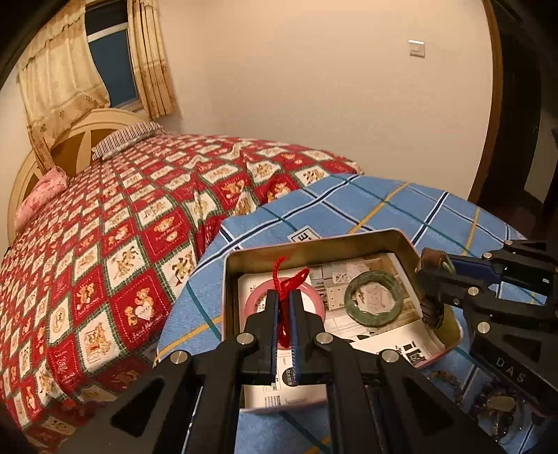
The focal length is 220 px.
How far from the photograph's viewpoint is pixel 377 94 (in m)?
0.917

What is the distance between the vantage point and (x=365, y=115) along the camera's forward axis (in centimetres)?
105.5

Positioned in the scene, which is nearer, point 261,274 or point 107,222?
point 261,274

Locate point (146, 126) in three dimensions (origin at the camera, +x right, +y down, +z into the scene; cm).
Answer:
(-108.4, -92.0, 130.2)

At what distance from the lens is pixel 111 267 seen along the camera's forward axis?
0.276 metres

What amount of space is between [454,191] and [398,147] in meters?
0.434

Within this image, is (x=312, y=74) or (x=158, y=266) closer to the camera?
(x=158, y=266)

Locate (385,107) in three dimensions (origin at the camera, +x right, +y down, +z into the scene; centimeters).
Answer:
(59.5, -75.2, 93.9)

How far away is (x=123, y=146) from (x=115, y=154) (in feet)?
0.304

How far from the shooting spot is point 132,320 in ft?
0.728

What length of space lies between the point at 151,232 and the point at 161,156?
1.915ft

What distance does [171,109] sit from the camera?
61.01 inches

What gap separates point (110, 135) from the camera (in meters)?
1.140

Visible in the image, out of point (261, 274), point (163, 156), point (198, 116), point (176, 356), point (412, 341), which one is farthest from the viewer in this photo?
point (198, 116)

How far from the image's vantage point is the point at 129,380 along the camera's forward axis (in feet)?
0.709

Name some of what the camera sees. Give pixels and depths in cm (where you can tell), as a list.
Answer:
- red cord (286, 297)
- red patterned cover (139, 210): 39.8 cm
- green bangle (373, 299)
- open tin box (314, 248): 22.3 cm

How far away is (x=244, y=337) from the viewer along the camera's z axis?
80 millimetres

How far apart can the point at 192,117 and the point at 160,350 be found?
231.9cm
